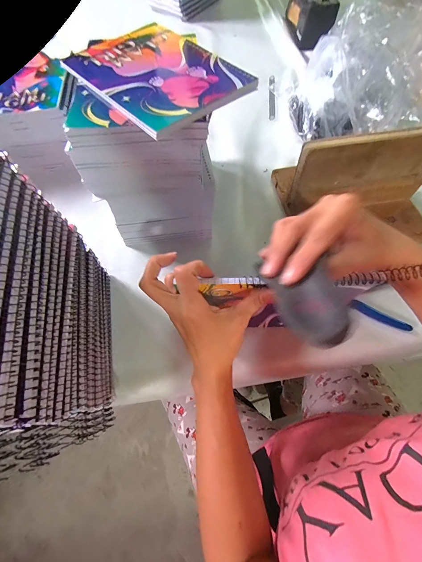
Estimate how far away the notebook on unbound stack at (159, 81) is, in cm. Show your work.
Edges: (61, 60), (257, 86)
Actual size across the view ≈ 23.5 cm
Apparent size = √((257 - 61)² + (86 - 60)²) = 198 px
Focal length ≈ 260 px
Depth = focal length · actual size / apparent size = 260 · 23.5 / 198 = 30.9 cm
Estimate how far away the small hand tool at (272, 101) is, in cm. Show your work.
Edges: (272, 75), (272, 120)
Actual size across the view ≈ 10.6 cm
Apparent size = 120 - 75 = 45 px
Depth = focal length · actual size / apparent size = 260 · 10.6 / 45 = 61.2 cm
